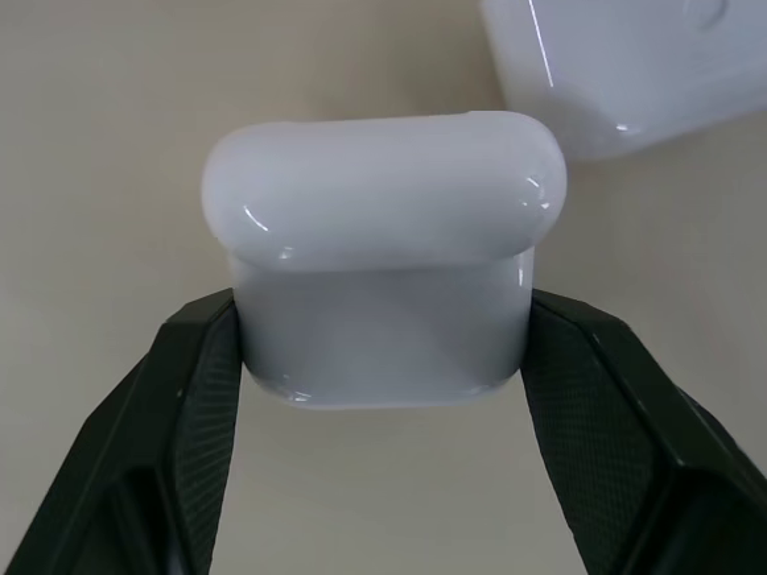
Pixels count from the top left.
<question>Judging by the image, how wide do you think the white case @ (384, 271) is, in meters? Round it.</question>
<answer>0.05 meters</answer>
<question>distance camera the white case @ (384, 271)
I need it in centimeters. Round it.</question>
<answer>8 centimeters</answer>
